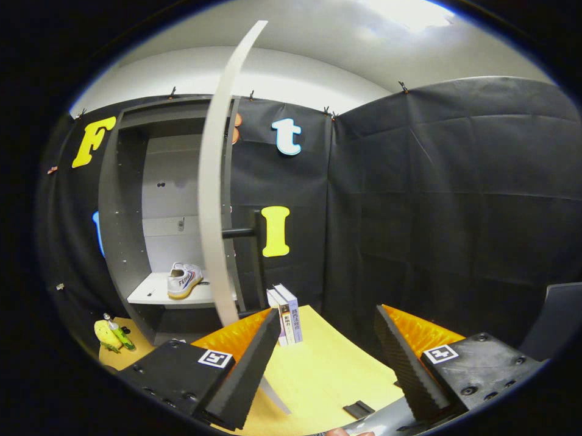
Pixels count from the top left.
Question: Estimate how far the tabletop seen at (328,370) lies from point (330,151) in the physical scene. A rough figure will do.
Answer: About 128 cm

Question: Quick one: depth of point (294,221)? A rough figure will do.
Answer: About 109 cm

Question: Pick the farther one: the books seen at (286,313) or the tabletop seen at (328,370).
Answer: The books

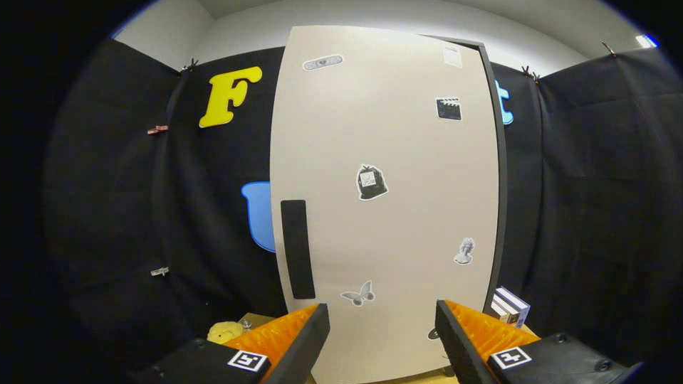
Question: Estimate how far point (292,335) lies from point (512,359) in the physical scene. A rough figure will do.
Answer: About 10 cm

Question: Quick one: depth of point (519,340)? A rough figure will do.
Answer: About 6 cm

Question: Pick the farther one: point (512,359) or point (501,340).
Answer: Point (501,340)

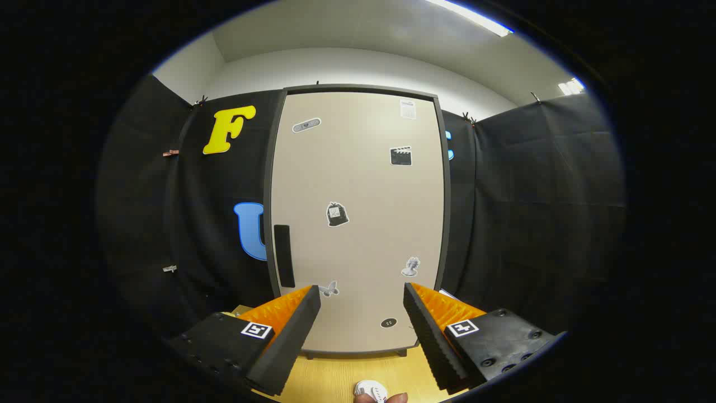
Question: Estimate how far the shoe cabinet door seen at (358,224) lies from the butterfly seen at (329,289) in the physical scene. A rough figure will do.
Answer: About 17 cm

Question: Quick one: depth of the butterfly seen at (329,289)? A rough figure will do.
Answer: About 35 cm

